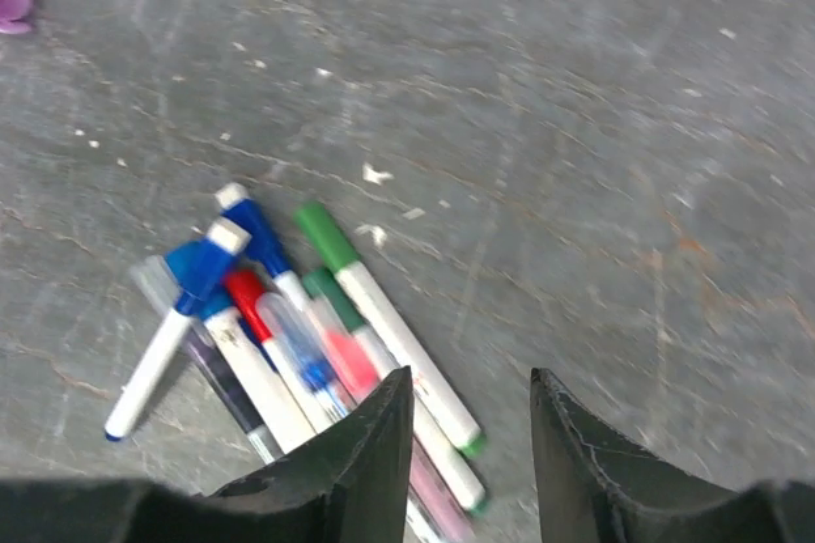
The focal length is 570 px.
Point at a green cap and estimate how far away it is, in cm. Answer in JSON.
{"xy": [313, 219], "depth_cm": 23.2}
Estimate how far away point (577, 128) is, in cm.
23.1
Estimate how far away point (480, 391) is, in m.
0.241
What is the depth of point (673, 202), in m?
0.234
